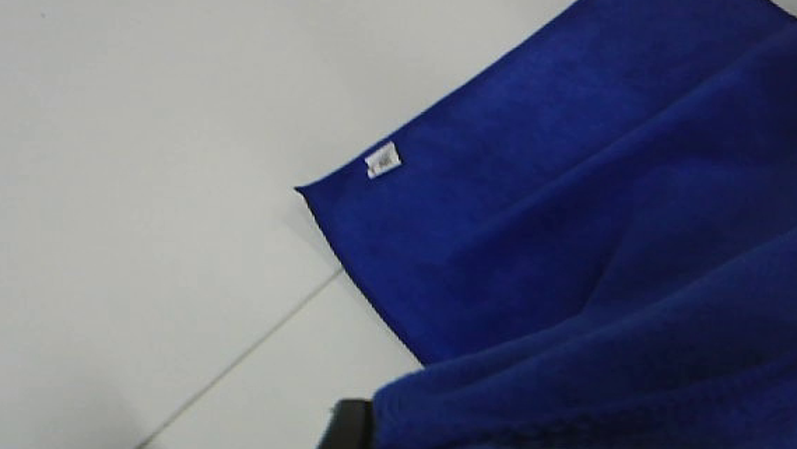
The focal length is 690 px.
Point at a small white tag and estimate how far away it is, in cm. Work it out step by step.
Position in the image: (383, 162)
Endpoints: (367, 169), (397, 152)
Size in the image = √((397 − 367)² + (169 − 152)²) = 34 px
Actual size ≈ 2.7 cm
Distance from the camera = focal length × actual size ÷ size in the image = 690 × 2.7 ÷ 34 = 54.8 cm
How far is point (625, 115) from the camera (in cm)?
47.5
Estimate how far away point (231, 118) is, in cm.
59.5
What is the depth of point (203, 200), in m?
0.578
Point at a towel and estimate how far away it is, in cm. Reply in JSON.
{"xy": [600, 284], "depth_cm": 44.1}
